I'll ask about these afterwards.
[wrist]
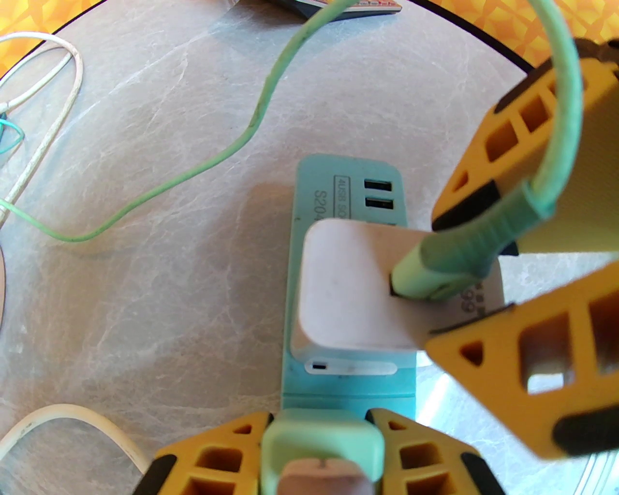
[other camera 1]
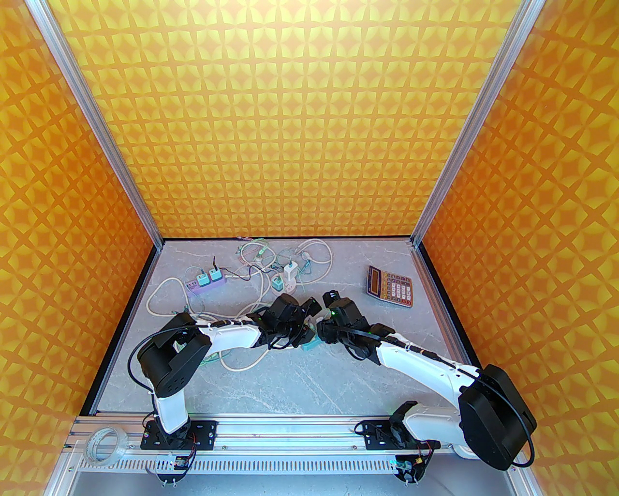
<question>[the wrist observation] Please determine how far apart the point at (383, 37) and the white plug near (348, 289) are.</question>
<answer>They're about 288 mm apart.</answer>
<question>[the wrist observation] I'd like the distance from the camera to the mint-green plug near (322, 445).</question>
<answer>55 mm.</answer>
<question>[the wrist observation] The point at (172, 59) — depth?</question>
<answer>Roughly 198 mm.</answer>
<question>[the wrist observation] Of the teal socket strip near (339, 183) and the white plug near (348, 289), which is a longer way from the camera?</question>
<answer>The teal socket strip, it's more distant.</answer>
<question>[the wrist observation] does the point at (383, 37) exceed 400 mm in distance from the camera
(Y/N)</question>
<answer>N</answer>
